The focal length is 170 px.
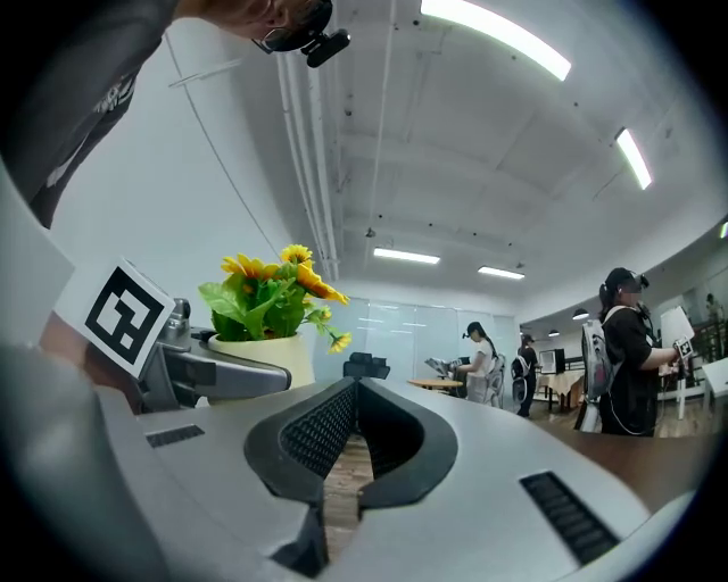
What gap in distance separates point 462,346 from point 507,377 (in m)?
1.720

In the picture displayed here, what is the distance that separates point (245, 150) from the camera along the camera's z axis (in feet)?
3.230

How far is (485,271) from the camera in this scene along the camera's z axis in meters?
2.896

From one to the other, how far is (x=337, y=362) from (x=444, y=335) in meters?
2.440

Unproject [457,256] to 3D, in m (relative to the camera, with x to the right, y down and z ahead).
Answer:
(2.269, -0.835, 3.766)

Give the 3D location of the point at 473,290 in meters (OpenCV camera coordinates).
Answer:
(2.887, -0.018, 4.028)

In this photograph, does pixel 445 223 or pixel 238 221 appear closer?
pixel 238 221

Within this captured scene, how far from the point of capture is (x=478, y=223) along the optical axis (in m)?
2.907

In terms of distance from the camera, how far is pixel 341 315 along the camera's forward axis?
367.0 centimetres

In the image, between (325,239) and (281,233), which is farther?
(325,239)

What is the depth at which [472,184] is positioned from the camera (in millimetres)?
2194

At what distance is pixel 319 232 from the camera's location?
230.3cm

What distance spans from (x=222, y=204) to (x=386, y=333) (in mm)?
3423

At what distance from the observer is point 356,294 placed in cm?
384.1

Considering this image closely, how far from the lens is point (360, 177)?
96.77 inches

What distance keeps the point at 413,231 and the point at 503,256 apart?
7.915ft

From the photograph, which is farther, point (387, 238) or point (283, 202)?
point (387, 238)
